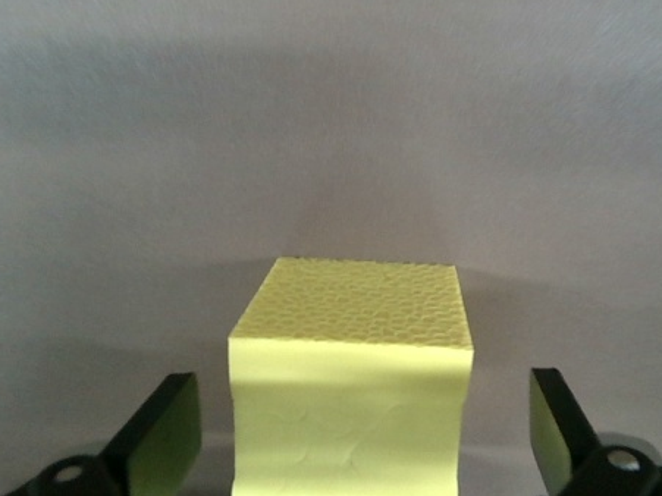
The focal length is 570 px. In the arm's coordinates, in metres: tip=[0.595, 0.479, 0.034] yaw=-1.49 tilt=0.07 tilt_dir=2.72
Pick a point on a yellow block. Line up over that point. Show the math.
Yellow block: pixel (351, 352)
Spot straight below the gripper: (365, 382)
Offset right in the image ≈ 0.000 m
Offset up in the image ≈ 0.024 m
Image right, in the arm's axes = (cos(yaw), sin(yaw)) = (cos(-1.49), sin(-1.49)) = (0.081, -0.997)
Image up, in the arm's axes = (-sin(yaw), cos(yaw)) = (0.997, 0.081)
Move = offset right · image right + offset up · image up = 0.000 · (0.081, -0.997) + 0.024 · (0.997, 0.081) = (0.024, 0.002) m
New position = tip + move = (0.595, 0.479) + (0.024, 0.002) = (0.619, 0.481) m
Distance to move = √(0.024² + 0.002²) = 0.024 m
Lined up before moving (within 0.02 m)? 0.024 ≥ 0.02, so no
